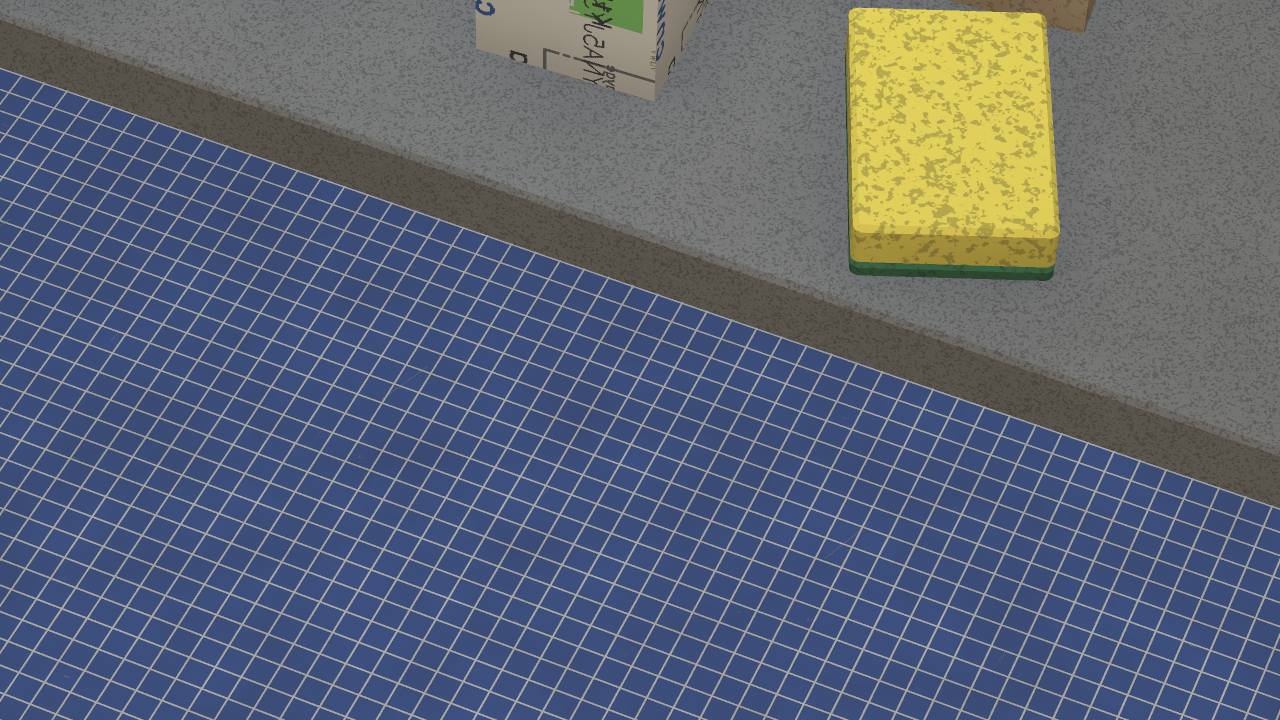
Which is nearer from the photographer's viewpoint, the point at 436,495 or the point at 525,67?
the point at 525,67

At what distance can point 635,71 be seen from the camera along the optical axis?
1429 mm

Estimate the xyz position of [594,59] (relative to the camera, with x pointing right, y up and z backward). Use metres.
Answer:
(-0.016, 0.108, -1.432)

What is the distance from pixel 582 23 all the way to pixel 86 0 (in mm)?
189

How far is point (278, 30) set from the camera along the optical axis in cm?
145.7

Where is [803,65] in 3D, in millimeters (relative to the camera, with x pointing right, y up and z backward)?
(60, 108, -1451)

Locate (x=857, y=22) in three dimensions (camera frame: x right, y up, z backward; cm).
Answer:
(7.8, 12.2, -143.1)

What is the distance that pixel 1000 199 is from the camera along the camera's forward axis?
1.376m

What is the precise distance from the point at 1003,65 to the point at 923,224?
84 millimetres

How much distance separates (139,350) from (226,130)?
1078 mm

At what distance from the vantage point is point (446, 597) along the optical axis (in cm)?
239.3

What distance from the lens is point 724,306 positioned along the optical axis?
55.31 inches

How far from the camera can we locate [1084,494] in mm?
2456

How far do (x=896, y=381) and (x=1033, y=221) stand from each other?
3.752ft

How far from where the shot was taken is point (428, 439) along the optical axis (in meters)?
2.472

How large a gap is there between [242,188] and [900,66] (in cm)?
124.1

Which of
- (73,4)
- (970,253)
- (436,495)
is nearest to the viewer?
(970,253)

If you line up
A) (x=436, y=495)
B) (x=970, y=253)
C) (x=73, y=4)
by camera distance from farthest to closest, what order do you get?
(x=436, y=495) > (x=73, y=4) > (x=970, y=253)

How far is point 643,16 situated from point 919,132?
4.17 inches

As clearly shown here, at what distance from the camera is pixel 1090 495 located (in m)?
2.455

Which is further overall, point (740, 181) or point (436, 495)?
point (436, 495)

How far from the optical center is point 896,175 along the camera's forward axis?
1.382 meters
